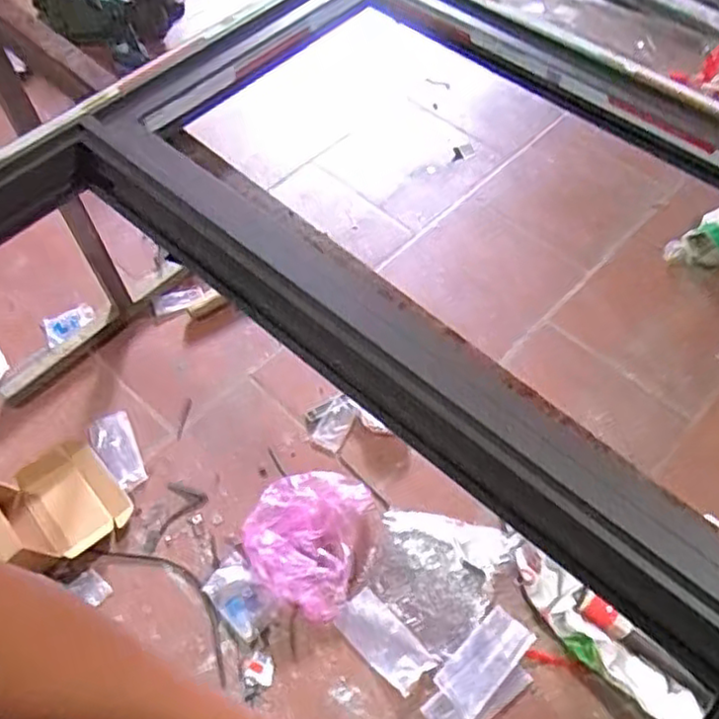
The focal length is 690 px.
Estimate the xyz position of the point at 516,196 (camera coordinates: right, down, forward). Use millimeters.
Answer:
(422, -440, 1853)

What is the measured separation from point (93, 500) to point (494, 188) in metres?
1.28

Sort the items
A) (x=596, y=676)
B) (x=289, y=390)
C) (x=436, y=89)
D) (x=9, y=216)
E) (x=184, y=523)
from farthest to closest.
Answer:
(x=436, y=89) > (x=289, y=390) > (x=184, y=523) > (x=596, y=676) > (x=9, y=216)

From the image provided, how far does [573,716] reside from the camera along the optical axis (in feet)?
3.96

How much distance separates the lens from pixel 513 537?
1348 millimetres

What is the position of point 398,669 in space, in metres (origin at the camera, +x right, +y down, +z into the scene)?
(0.070, 0.557, 1.237)

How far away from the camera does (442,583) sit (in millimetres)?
1332

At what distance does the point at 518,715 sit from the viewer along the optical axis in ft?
3.95

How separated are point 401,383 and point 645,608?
0.819ft

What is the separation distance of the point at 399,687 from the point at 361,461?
438 mm

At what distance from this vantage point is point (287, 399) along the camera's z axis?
1531 mm

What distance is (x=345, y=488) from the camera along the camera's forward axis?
1.40m

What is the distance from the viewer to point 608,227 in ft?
5.95

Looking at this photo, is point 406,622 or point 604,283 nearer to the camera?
point 406,622

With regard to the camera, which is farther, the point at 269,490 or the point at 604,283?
the point at 604,283

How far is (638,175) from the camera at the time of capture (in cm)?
184.4

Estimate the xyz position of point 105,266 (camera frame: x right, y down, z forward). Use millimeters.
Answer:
(-584, -214, 1581)

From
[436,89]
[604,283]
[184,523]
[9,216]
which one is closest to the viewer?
[9,216]

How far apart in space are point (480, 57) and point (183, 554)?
1.03 metres

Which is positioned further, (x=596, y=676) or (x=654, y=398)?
(x=654, y=398)

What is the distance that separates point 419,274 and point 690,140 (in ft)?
3.60

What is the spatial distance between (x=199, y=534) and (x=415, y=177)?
3.756 ft

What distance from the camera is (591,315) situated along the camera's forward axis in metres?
1.66
